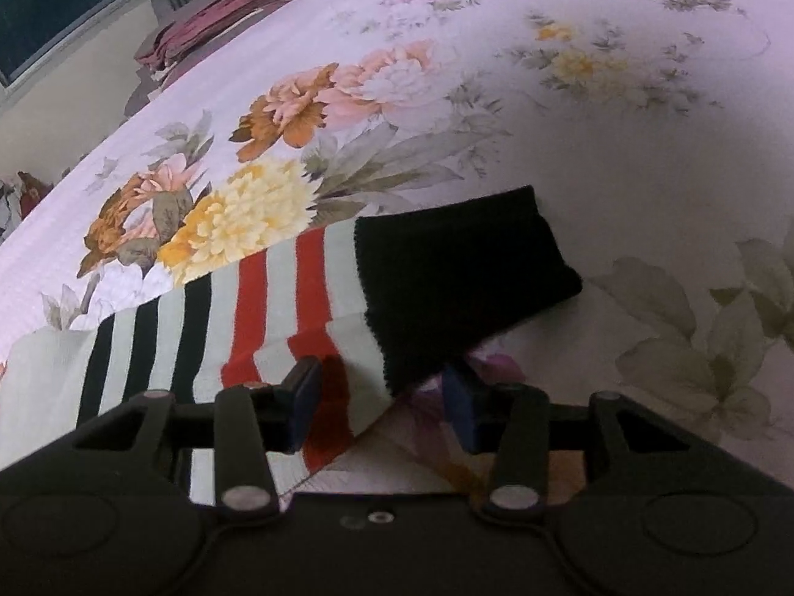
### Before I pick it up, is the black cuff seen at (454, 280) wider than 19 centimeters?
nope

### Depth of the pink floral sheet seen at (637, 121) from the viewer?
19.6 centimeters, roughly.

